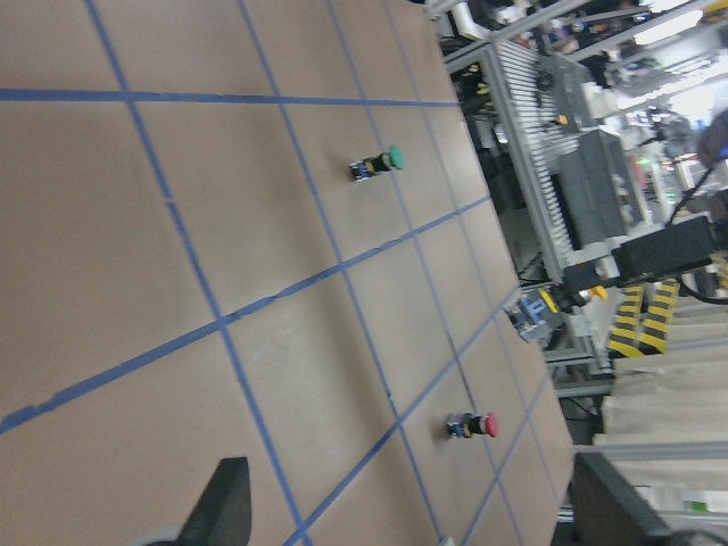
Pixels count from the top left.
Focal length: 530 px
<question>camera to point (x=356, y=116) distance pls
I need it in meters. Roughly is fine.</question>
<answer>around 0.92 meters</answer>
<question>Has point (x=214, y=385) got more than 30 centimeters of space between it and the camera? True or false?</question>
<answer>true</answer>
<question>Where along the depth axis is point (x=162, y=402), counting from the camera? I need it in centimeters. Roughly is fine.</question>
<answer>around 51 centimeters</answer>
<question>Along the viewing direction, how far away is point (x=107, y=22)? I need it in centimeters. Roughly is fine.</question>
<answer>around 56 centimeters</answer>
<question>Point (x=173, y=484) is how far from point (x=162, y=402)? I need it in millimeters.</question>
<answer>around 76 millimeters</answer>
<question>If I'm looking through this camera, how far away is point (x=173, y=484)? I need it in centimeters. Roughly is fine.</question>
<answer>around 49 centimeters</answer>
